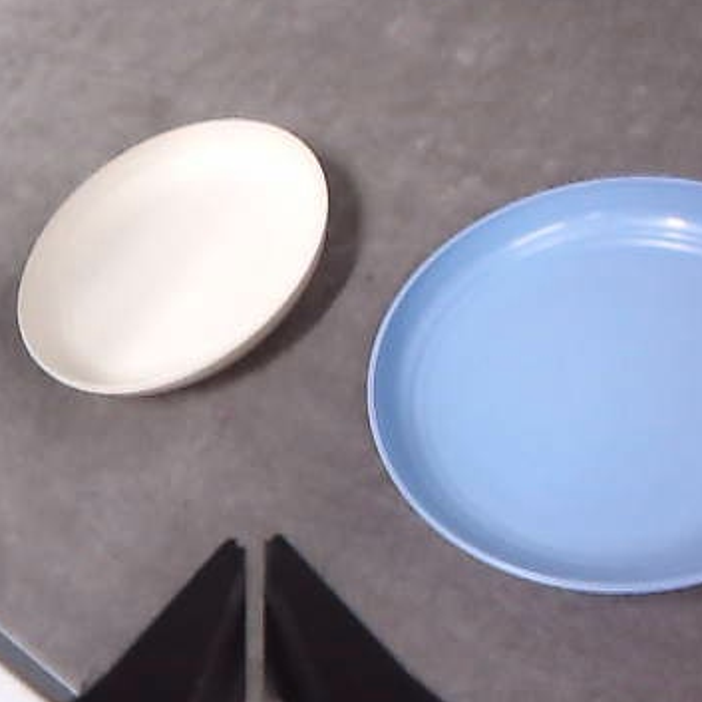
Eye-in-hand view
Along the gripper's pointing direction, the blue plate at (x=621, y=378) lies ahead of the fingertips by twenty-five centimetres.
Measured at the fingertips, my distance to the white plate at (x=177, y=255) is forty-three centimetres.
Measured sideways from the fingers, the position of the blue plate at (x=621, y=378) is sixteen centimetres right.
